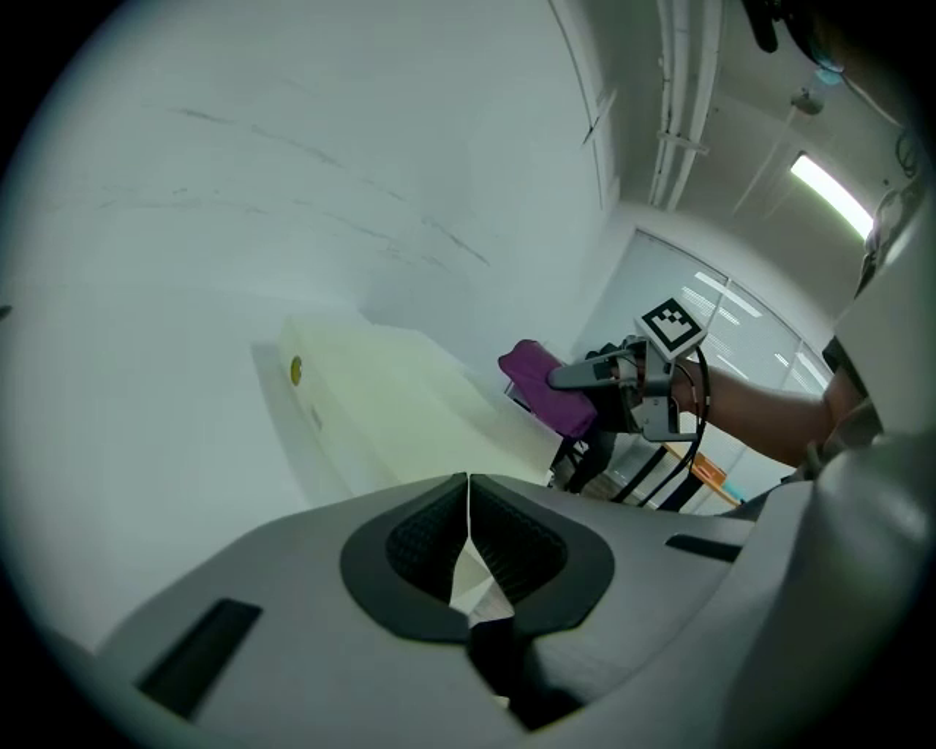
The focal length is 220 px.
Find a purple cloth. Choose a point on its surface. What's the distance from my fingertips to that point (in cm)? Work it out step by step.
Where the fingertips would meet: pixel (484, 474), depth ≈ 11.0 cm
Purple cloth: pixel (566, 411), depth ≈ 25.4 cm
Forward = object depth - fingertip depth = 25.4 - 11.0 = 14.4 cm
Right of the fingertips ≈ 11.1 cm
Down from the fingertips ≈ -0.6 cm
Total distance = sqrt(forward^2 + right^2 + down^2) = sqrt(14.4^2 + 11.1^2 + (-0.6)^2) = 18.2 cm
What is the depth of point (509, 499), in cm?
8.2
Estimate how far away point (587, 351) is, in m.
2.360
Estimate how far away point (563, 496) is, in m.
0.082
